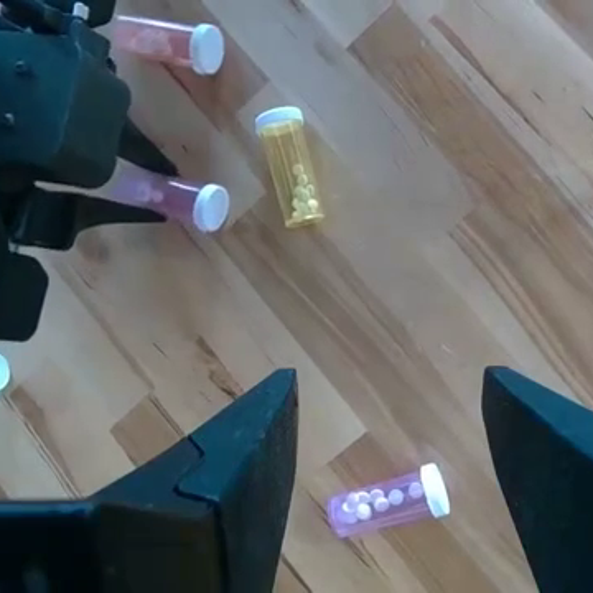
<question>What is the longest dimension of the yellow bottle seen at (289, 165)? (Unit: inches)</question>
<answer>around 2.6 in</answer>
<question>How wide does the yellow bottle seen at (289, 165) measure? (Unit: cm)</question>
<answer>around 2.4 cm</answer>
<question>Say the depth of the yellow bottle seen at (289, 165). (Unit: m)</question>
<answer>around 0.308 m</answer>
